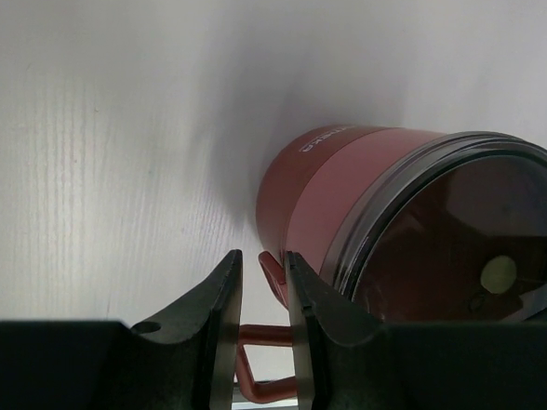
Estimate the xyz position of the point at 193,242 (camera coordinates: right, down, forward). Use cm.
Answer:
(-6.8, 3.2, 30.7)

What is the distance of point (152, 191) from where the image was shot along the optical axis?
0.938 feet

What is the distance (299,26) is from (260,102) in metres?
0.07

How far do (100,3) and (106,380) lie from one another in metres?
0.28

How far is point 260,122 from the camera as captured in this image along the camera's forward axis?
298 mm

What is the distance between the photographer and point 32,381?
0.03m

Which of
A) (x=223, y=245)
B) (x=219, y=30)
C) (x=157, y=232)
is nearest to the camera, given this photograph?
(x=219, y=30)

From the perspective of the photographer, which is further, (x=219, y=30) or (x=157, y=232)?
(x=157, y=232)

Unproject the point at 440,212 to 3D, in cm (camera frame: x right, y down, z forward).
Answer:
(7.3, 0.3, 15.9)

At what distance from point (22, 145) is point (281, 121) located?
191 mm

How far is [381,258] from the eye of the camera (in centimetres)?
15.4

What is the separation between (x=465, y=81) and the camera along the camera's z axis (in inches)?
13.66

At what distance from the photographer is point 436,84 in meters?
0.34

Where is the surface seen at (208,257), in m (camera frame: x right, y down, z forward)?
(-0.056, 0.046, 0.315)

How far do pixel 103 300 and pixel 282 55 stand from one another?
0.812ft

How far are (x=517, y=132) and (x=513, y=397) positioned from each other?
43.5 centimetres

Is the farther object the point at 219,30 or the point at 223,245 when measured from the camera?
the point at 223,245

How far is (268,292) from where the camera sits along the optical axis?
34.1 centimetres

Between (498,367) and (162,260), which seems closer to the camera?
(498,367)

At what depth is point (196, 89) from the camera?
0.28 m

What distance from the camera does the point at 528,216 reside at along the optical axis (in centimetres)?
18.0

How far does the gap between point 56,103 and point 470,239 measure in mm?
273

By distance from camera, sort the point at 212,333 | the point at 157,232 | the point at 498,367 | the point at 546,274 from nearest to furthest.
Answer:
the point at 498,367, the point at 212,333, the point at 546,274, the point at 157,232
